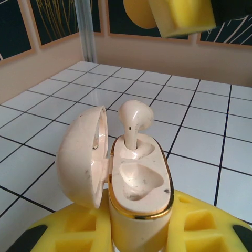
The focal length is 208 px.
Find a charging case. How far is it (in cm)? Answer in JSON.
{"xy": [138, 183], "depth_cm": 7.2}
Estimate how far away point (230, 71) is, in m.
0.715
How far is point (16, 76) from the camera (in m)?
0.619
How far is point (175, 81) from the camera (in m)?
0.703
